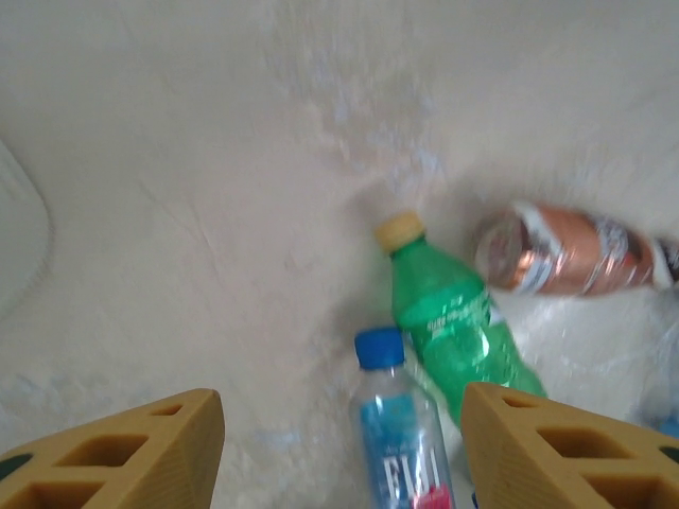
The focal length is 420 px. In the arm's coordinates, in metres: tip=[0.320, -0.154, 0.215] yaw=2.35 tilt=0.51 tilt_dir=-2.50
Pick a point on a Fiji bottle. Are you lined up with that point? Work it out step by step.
Fiji bottle: at (408, 451)
Going straight down, the gripper lands at: (316, 313)
Error right in the picture ≈ 0.052 m
Error up in the picture ≈ -0.074 m
Picture right, in the arm's axes = (cos(yaw), sin(yaw)) = (cos(2.35), sin(2.35)) = (-0.703, 0.711)
Picture up, in the arm's axes = (-sin(yaw), cos(yaw)) = (-0.711, -0.703)
Move = error right · picture right + error up · picture up = 0.052 · (-0.703, 0.711) + (-0.074) · (-0.711, -0.703) = (0.016, 0.089) m
Goal = tip + move = (0.320, -0.154) + (0.016, 0.089) = (0.336, -0.065) m
Length of the move = √(0.016² + 0.089²) = 0.090 m
Lined up (within 0.02 m)? 0.090 ≥ 0.02, so no
